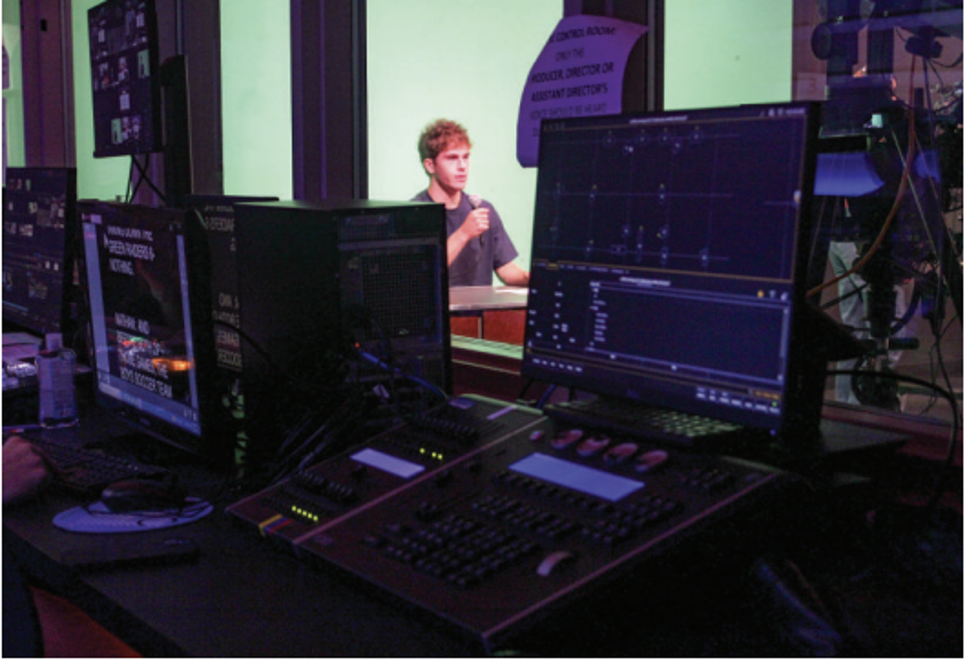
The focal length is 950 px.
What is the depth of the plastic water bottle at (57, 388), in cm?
199.7
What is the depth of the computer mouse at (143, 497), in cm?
135.7
